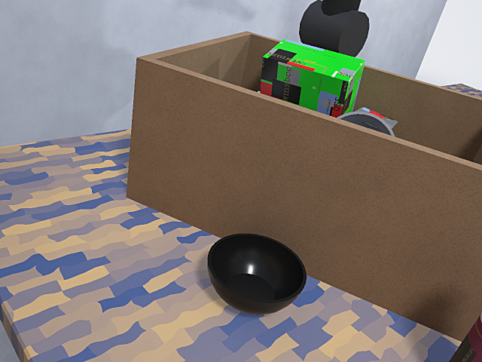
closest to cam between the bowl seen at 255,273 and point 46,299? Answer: point 46,299
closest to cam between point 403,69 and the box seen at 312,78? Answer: box seen at 312,78
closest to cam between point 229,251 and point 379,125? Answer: point 229,251
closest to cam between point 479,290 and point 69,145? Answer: point 479,290
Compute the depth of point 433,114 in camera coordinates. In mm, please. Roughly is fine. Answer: 605
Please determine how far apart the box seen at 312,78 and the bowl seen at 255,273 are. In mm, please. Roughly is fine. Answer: 264
